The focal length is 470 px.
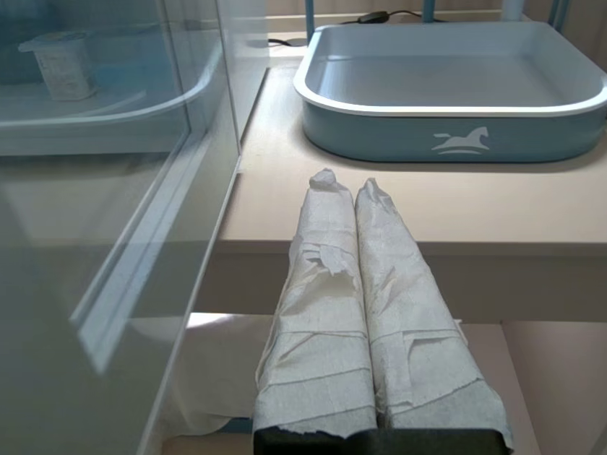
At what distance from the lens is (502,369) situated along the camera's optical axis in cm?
86.4

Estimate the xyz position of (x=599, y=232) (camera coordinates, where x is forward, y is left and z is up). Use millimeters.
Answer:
(391, -250, -4)

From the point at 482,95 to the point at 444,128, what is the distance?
0.208 metres

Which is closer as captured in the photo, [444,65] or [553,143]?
[553,143]

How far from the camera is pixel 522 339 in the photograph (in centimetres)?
82.5

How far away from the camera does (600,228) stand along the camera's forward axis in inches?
15.61

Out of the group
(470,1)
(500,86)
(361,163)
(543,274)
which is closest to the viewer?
(543,274)

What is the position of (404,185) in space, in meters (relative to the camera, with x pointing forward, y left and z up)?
(0.464, -0.099, 0.041)

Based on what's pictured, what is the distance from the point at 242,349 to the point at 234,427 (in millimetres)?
179

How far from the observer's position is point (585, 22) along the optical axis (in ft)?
3.004

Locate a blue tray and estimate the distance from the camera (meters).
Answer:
[455, 127], 0.468 meters

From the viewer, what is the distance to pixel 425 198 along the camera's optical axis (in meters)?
0.444

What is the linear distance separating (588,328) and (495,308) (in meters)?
0.261

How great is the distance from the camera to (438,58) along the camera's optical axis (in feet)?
2.443

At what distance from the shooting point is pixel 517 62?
715mm

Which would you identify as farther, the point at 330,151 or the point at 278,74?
the point at 278,74

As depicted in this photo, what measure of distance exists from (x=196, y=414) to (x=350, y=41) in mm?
640

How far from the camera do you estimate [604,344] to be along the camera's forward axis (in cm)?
56.6
